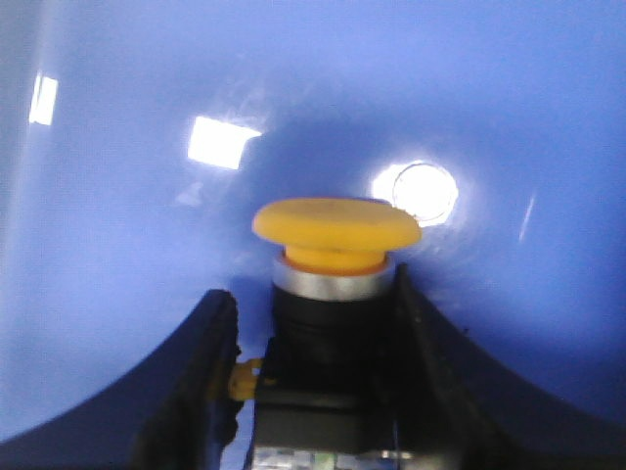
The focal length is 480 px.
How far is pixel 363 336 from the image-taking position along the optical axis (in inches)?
4.45

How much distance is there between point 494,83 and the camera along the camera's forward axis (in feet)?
0.42

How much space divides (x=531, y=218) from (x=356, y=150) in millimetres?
51

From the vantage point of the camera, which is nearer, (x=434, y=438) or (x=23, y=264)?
(x=434, y=438)

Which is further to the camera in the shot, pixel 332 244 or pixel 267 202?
pixel 267 202

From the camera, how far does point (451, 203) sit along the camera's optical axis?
0.434 ft

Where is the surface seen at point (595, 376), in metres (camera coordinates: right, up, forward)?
(0.079, -0.046, 0.135)

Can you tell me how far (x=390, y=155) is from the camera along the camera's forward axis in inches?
5.18

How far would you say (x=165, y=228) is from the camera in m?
0.14

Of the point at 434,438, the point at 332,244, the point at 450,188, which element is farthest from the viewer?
the point at 450,188

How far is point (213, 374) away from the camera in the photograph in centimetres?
9.9

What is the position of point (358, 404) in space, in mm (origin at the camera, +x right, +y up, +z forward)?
(10, -42, 105)

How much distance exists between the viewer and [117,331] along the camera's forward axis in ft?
0.45

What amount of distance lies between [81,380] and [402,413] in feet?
0.30

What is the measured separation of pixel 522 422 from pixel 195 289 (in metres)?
0.09

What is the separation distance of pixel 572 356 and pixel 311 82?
10.5cm

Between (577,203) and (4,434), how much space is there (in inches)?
6.90

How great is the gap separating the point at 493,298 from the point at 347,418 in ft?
0.18

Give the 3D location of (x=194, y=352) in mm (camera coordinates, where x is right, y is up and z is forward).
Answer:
(-22, -26, 90)

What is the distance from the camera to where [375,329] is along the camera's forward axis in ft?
0.38

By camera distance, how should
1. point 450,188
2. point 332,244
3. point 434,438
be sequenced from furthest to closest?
point 450,188
point 332,244
point 434,438

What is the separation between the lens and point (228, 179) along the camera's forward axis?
0.437ft
